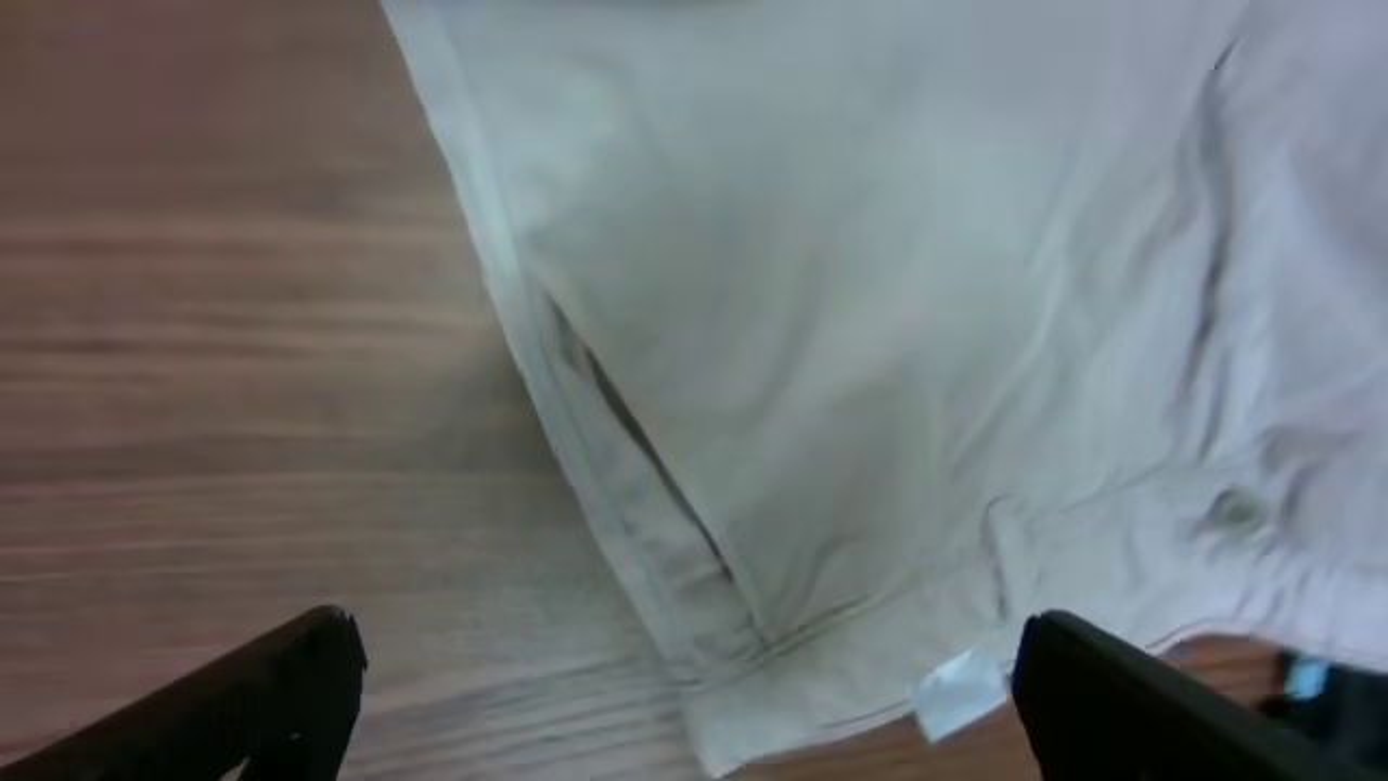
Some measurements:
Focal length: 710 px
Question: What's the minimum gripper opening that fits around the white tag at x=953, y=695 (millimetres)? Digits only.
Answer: 38

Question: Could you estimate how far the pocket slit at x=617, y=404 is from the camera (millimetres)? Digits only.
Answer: 240

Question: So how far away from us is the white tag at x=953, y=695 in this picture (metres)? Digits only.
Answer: 0.277

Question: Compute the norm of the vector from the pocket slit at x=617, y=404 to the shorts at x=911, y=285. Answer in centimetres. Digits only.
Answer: 10.9

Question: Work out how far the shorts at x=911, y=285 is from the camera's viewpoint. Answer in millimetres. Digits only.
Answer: 243

